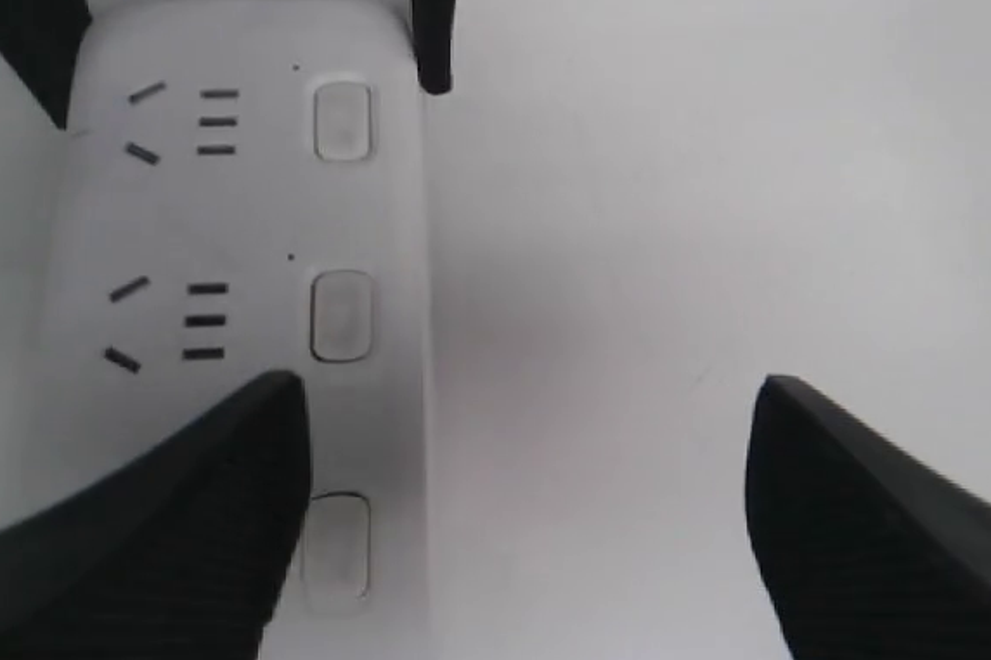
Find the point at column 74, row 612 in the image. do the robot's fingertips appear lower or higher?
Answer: higher
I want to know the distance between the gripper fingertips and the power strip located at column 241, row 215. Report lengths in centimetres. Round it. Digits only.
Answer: 8
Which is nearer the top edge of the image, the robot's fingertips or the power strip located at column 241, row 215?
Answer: the power strip located at column 241, row 215
